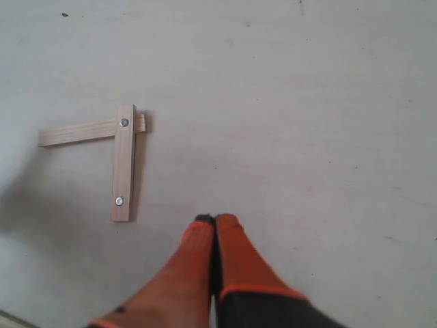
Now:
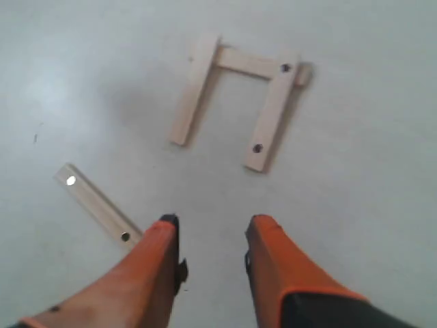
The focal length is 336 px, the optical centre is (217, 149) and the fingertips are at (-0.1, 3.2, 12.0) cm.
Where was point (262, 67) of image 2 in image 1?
[106, 129]
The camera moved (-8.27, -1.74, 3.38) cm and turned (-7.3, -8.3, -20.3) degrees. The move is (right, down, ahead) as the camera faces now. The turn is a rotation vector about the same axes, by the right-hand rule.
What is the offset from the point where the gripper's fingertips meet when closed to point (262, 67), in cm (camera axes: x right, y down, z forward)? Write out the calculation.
In image 1: (106, 129)
Lens distortion: small
Corrected for the turn = (106, 129) rotated by (7.3, 8.3, 20.3) degrees = (176, 59)
Parallax in x = 176 - 262 = -86 px
Pixels from centre = 176 - 217 = -41 px
Depth = (focal length * move right - pixels from centre * move ahead) / parallax = (336 * (-8.27) - (-41) * 3.38) / (-86) = (-2778.72 - (-138.58)) / (-86) = -2640.14 / (-86) = 30.7 cm
Right of the camera = (x - centre x) * depth / focal length = (262 - 217) * 30.7 / 336 = 4.1 cm
Down from the camera = (y - centre y) * depth / focal length = (67 - 149) * 30.7 / 336 = -7.5 cm
From the fingertips = (right, down, depth) - fingertips = (4.1, -7.5, 30.7) - (-0.1, 3.2, 12.0) = (4.2, -10.7, 18.7) cm
Would closing now pinch that exact spot? no
